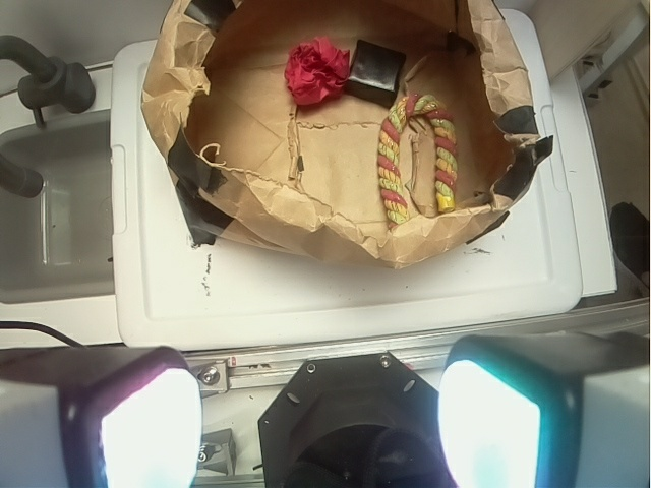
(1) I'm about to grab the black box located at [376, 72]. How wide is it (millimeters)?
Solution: 43 millimeters
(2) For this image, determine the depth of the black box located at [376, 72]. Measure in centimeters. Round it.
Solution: 29 centimeters
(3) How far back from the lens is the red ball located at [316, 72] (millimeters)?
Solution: 279 millimeters
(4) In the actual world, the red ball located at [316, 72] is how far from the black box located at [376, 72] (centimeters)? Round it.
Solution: 5 centimeters
